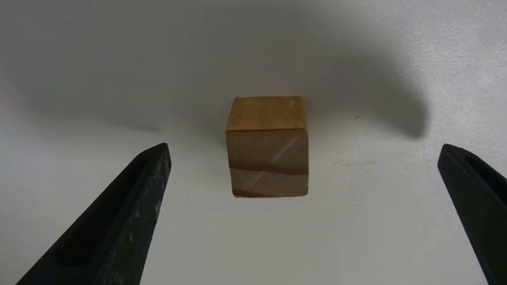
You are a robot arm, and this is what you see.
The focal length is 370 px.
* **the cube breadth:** 2.5 cm
